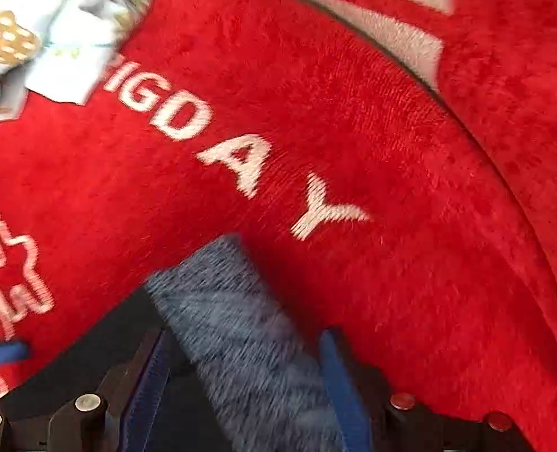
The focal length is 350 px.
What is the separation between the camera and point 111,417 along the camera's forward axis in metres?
0.06

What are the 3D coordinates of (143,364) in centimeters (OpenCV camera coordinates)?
(-3.5, 3.6, 8.2)

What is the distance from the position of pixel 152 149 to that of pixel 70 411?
0.312ft

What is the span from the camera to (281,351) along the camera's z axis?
9.1cm

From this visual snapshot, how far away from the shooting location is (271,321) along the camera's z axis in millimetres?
94

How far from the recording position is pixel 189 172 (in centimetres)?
11.8

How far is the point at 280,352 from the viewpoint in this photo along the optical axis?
91mm

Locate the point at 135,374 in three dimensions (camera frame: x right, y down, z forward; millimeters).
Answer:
(-36, 38, 78)

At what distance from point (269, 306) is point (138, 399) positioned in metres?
0.04

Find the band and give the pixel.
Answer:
(253, 342)

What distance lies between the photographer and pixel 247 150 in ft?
0.37

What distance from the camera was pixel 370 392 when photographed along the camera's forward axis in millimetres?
75

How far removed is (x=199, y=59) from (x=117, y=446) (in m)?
0.13

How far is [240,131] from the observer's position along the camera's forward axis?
0.12 meters

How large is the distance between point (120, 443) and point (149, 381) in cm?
2.4
